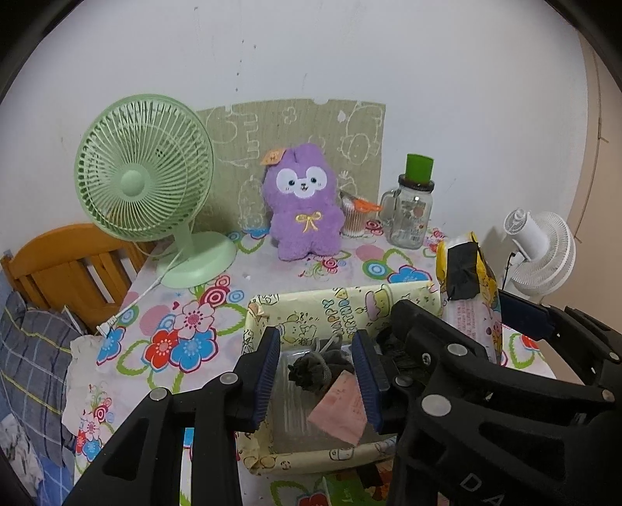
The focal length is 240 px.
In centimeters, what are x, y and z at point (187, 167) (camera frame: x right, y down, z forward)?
(-15.9, -13.2, 25.1)

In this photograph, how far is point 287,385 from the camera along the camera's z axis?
0.242 meters

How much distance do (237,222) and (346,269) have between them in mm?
281

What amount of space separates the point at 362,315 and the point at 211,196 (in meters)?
0.417

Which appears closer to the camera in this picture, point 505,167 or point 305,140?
point 305,140

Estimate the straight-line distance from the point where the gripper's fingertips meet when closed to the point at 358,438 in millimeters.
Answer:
86

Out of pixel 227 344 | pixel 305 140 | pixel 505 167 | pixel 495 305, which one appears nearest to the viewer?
pixel 495 305

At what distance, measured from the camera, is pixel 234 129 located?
0.397 meters

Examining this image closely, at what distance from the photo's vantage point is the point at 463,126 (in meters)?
0.434

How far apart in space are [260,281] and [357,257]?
18.3cm

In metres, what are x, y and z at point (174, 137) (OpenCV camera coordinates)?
(-0.168, -0.161, 0.219)

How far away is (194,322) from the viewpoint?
12.68 inches

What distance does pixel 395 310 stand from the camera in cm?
10.7

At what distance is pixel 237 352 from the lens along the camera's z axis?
28.7 centimetres

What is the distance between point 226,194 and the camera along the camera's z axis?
1.574 feet

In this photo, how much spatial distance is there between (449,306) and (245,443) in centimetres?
14.4

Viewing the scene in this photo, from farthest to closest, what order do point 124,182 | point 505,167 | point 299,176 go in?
point 505,167
point 299,176
point 124,182

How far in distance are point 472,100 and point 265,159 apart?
1.777ft

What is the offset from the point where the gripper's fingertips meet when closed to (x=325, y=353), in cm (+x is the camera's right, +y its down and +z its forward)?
(1.2, 4.5, 9.6)

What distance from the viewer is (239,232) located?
52.5cm

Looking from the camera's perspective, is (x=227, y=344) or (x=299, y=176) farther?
(x=299, y=176)

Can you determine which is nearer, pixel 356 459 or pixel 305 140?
pixel 356 459

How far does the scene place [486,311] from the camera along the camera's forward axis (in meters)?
0.079

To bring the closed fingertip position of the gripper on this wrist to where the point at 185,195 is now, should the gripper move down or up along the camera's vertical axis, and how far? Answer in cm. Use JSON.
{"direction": "up", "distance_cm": 13.6}

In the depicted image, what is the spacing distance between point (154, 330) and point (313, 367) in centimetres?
26.3

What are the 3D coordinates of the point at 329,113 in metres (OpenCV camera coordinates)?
(0.032, -0.320, 0.407)

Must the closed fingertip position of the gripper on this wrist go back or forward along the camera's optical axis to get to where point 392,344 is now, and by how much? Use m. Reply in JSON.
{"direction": "forward", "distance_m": 0.093}
